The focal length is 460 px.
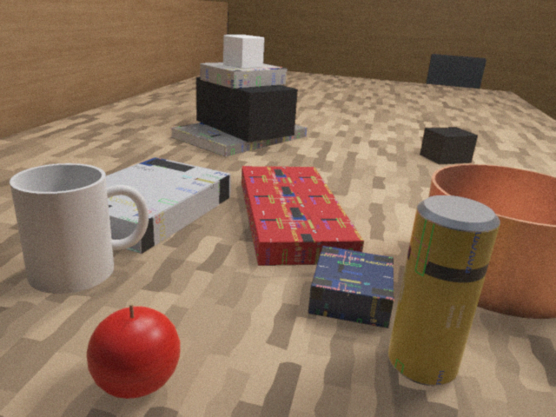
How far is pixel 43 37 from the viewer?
0.926 metres

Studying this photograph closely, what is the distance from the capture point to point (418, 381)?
1.111 ft

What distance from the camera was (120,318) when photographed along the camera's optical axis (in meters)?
0.305

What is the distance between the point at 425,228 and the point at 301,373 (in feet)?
0.467

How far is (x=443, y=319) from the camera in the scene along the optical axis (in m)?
0.314

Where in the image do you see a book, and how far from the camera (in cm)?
[165,198], 54.4 cm

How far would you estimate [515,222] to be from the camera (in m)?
0.397

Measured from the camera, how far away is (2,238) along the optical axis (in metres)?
0.505

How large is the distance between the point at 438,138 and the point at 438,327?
603mm

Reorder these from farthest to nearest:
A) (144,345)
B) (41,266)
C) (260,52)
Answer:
(260,52) > (41,266) > (144,345)

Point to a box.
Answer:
(448, 145)

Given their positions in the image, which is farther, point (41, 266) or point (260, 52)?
point (260, 52)

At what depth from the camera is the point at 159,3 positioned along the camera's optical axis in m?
1.366

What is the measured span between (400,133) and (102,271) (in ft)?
2.640

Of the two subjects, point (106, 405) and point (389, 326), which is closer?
point (106, 405)

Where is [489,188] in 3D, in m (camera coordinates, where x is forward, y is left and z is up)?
(0.551, -0.252, 0.023)

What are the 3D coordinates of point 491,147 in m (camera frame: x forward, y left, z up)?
(0.998, -0.459, 0.132)

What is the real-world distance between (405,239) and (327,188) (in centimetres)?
12.5

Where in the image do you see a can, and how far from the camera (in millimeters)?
[441, 287], 306 millimeters

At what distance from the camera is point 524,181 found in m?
0.535
